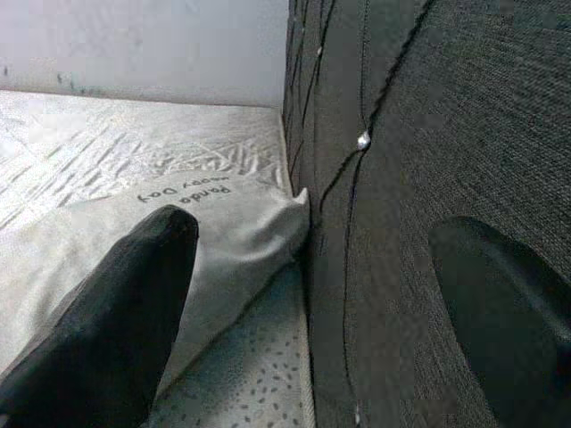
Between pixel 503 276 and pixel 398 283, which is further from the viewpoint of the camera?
pixel 398 283

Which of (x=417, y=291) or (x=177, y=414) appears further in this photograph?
(x=177, y=414)

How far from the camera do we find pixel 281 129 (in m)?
1.211

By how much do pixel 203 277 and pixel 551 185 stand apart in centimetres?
39.4

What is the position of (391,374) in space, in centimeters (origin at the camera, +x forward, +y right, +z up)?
(21.5, 6.2, -9.9)

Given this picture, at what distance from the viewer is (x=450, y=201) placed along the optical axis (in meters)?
0.160

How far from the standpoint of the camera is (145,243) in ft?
0.244

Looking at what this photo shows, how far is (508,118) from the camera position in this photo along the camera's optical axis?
12.6 centimetres

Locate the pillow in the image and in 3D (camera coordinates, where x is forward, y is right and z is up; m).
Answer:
(206,209), at (0.519, -0.116, -0.001)

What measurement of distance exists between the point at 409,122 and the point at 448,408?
14.7cm

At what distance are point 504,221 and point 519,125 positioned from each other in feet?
0.107

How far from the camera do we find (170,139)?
1.096 meters

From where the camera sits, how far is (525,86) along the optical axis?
0.391 feet

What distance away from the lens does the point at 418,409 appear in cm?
17.6

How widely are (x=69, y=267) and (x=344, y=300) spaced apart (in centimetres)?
30.2

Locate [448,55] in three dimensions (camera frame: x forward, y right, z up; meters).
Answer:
(0.170, 0.075, 0.072)

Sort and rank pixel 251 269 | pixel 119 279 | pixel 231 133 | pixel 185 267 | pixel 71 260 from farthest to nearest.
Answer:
pixel 231 133, pixel 251 269, pixel 71 260, pixel 185 267, pixel 119 279

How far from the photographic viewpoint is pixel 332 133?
44.1 centimetres
